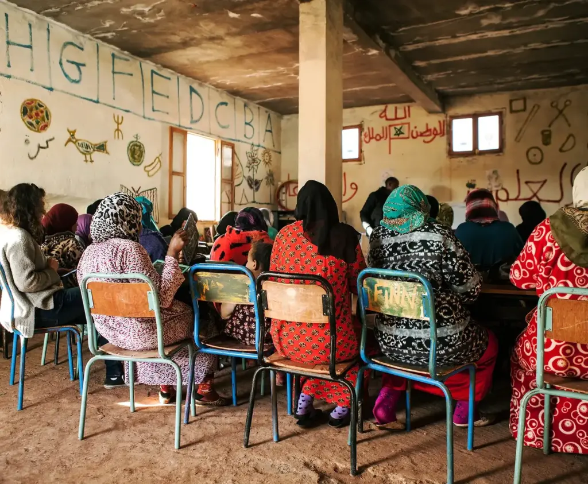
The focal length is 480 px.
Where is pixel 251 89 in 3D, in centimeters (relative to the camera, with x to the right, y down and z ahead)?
(-67, -240, 757)

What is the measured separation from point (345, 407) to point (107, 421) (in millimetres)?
1206

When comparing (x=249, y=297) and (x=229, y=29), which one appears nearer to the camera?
(x=249, y=297)

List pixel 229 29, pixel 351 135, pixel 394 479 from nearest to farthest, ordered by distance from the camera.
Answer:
pixel 394 479, pixel 229 29, pixel 351 135

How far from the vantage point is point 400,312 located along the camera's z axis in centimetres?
186

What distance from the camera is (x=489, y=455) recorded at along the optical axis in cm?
207

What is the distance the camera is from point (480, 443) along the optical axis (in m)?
2.19

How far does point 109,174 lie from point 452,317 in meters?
4.73

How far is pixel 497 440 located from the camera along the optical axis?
2221 mm

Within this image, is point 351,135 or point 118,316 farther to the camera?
point 351,135

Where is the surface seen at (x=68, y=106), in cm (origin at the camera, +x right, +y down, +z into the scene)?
(-240, -144, 510)

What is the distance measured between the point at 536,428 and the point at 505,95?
681cm

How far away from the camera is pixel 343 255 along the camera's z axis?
2.09 m

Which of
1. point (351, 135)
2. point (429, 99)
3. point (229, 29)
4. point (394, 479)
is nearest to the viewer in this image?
point (394, 479)

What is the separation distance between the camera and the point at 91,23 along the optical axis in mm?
5051

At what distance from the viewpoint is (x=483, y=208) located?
133 inches

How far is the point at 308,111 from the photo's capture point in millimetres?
3818

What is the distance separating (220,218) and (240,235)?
4834 millimetres

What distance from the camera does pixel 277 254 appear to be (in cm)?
221

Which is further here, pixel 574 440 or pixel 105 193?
pixel 105 193

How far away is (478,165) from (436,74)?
1.83 metres

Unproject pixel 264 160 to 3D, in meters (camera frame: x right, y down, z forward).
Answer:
(-0.55, -1.50, 8.86)

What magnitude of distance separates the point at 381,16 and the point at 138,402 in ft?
14.0
